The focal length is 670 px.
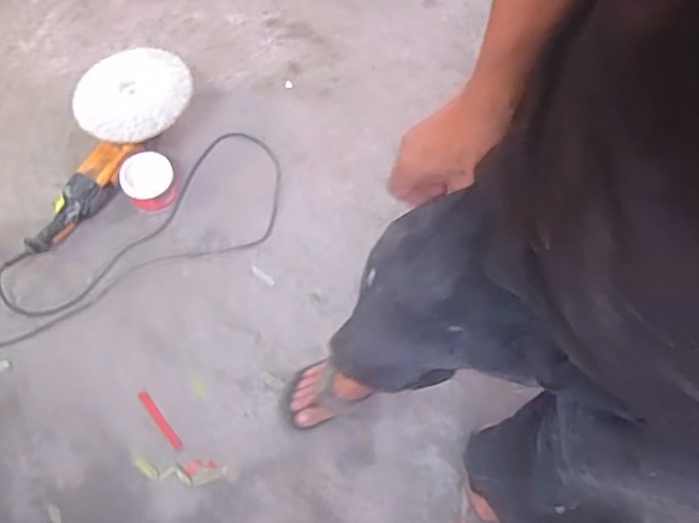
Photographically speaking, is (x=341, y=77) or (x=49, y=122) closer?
(x=49, y=122)

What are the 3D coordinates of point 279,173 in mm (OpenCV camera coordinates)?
(-153, -192, 1445)

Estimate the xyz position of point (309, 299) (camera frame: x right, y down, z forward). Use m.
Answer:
(-0.079, 0.075, 1.317)

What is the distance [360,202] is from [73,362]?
25.66 inches

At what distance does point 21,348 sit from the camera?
120.8cm

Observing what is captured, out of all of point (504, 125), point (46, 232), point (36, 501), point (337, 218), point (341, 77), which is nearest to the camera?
point (504, 125)

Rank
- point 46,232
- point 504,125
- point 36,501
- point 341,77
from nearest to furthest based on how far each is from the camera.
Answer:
1. point 504,125
2. point 36,501
3. point 46,232
4. point 341,77

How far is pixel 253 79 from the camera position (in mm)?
1560

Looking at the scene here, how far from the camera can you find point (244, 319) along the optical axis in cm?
128.1

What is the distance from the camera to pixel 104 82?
1321 millimetres

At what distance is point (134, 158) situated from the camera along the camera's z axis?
132.3 cm

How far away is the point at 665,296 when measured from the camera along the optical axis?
0.317m

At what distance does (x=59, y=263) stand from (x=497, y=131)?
40.24 inches

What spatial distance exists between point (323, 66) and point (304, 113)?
154mm

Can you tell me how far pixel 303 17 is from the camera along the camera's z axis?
1670 millimetres

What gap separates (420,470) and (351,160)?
66.8cm

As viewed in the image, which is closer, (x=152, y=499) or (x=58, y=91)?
(x=152, y=499)

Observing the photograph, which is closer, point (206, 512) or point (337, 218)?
point (206, 512)

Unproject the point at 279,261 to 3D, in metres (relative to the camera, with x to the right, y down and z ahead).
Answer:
(-0.141, -0.001, 1.337)

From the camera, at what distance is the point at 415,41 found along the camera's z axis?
1649 mm

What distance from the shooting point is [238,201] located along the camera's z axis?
1.403 m

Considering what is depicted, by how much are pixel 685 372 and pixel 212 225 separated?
1136mm

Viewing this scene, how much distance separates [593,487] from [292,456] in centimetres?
59.6
